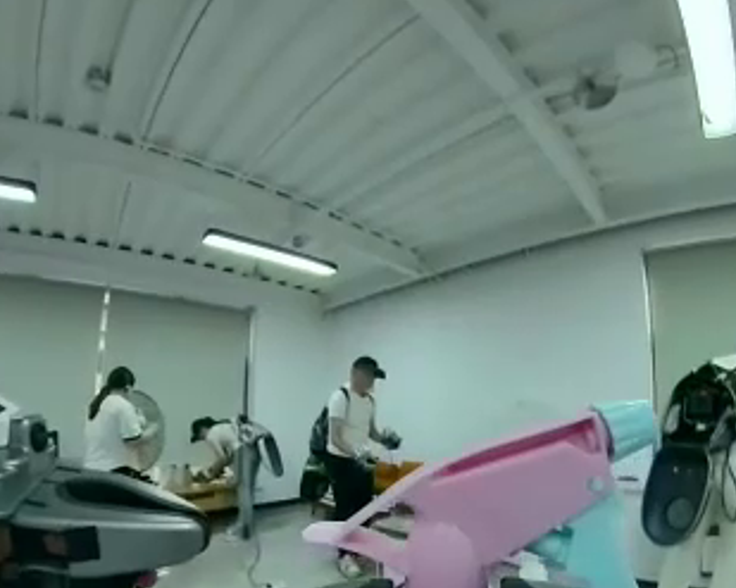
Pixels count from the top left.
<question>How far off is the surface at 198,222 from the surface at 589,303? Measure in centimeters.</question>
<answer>348</answer>
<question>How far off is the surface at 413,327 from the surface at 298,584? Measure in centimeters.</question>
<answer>276</answer>
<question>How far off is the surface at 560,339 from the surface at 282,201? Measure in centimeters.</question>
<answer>251</answer>
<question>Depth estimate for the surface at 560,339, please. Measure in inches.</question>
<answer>107</answer>
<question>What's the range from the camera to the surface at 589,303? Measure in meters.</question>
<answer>2.62</answer>
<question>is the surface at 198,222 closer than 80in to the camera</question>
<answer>No</answer>
